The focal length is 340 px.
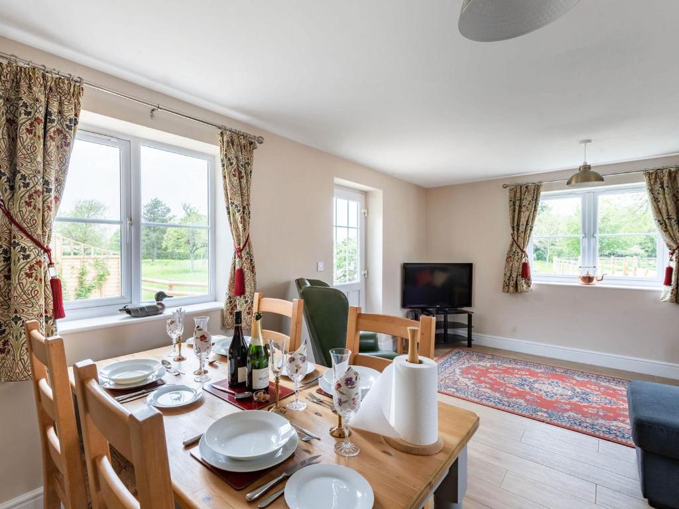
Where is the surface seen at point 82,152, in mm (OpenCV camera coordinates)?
(-1596, -632, 2096)

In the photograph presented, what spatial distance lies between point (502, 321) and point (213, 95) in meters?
4.52

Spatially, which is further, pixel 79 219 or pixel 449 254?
pixel 449 254

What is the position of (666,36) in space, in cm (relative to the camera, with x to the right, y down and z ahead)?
(160, -107, 166)

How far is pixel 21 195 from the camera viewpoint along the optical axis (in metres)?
1.62

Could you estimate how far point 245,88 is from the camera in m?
2.23

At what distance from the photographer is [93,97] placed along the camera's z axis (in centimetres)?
195

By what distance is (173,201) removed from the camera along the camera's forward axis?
255cm

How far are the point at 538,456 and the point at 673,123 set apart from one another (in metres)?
2.86

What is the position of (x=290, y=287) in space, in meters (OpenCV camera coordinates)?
(-0.45, 0.31, 3.14)

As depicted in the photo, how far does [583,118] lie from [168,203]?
3309mm

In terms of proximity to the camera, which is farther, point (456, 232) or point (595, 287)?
point (456, 232)

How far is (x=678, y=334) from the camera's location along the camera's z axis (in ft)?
12.1

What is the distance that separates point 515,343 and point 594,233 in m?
1.74

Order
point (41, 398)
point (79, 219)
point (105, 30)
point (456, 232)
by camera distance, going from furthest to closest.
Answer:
1. point (456, 232)
2. point (79, 219)
3. point (105, 30)
4. point (41, 398)

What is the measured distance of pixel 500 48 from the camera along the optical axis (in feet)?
5.78

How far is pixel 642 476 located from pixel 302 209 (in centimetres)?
300

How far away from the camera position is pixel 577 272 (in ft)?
14.4

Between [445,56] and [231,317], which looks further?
[231,317]

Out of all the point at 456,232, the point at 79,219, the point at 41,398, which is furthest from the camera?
the point at 456,232

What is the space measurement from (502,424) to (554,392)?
3.25 feet

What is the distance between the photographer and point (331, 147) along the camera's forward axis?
3.44 meters

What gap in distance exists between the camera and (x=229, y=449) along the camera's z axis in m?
0.93
